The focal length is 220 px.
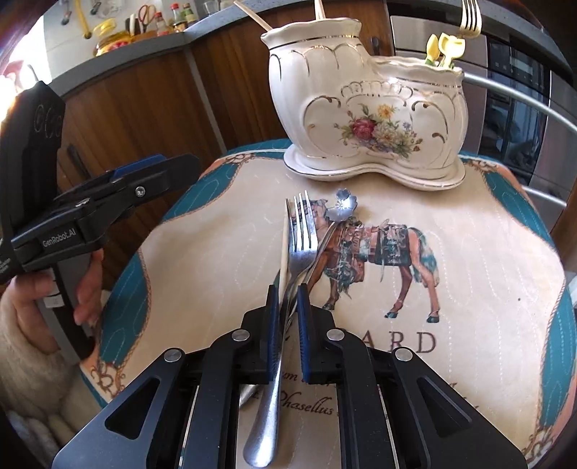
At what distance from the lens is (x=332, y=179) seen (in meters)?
0.191

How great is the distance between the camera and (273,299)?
0.104 metres

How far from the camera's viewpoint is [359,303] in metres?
0.123

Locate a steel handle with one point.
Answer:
(520,96)

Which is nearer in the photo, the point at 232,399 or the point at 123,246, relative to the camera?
the point at 232,399

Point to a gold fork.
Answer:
(469, 18)

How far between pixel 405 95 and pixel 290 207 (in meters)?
0.134

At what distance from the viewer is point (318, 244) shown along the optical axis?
0.159 m

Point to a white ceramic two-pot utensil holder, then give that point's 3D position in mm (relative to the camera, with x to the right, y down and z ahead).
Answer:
(367,118), at (58, -89, 140)

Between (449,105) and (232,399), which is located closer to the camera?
(232,399)

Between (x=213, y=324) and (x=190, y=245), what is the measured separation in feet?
0.282

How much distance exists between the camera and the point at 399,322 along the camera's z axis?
108 millimetres

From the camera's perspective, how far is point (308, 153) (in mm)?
186

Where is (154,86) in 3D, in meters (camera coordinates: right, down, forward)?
(-0.293, -0.332, 0.335)

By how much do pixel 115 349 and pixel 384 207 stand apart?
25.7 centimetres

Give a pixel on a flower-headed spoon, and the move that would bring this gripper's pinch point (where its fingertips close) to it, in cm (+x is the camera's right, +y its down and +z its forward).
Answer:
(343, 206), offset (4.0, -6.0, 3.3)

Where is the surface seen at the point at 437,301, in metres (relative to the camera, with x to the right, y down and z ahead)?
(0.090, 0.038, 0.109)

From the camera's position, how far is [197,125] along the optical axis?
0.484 meters

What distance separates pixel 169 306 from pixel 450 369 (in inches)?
7.54

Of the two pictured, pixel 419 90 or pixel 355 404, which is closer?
pixel 355 404

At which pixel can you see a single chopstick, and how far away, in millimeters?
[284,245], 167 millimeters

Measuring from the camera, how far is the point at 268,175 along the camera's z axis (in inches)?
9.35

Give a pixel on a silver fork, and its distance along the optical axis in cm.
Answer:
(303, 237), 16.5 cm
